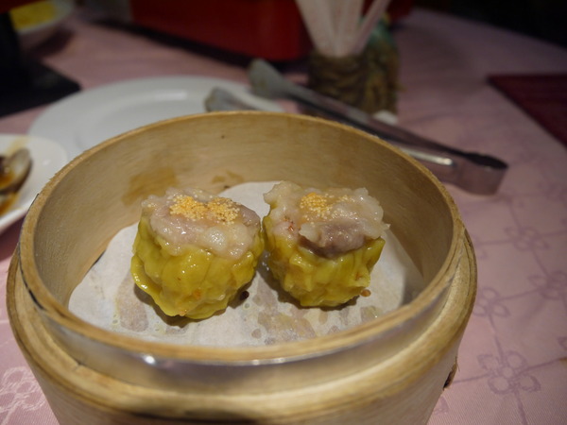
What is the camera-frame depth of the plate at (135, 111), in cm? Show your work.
Edges: (30, 134), (244, 85)
True span parallel to the image plane ≈ 16.7 cm
Apparent span = √((244 - 30)² + (134 - 85)²) = 220 px
Focal length ≈ 460 px
Distance from the camera = focal length · true span / apparent span = 460 · 16.7 / 220 = 34.9 cm
